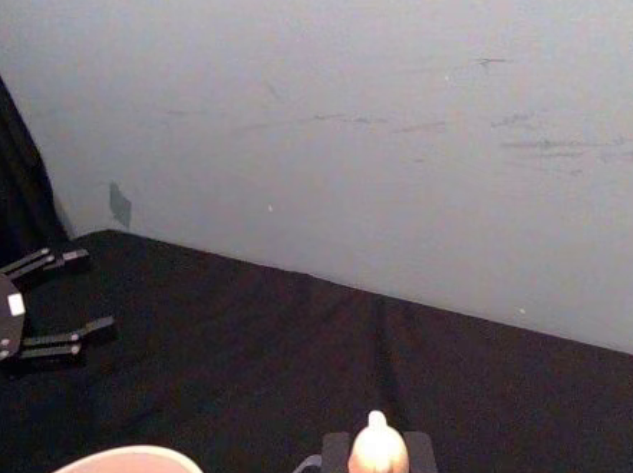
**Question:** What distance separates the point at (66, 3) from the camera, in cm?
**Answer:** about 70.1 centimeters

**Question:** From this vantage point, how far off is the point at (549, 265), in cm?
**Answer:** about 42.9 centimeters

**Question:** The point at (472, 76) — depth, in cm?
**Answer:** about 40.5 centimeters

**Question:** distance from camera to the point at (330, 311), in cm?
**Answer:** about 54.3 centimeters

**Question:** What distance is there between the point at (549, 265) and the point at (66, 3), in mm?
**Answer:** about 624 millimeters

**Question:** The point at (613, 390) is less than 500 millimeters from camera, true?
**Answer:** yes

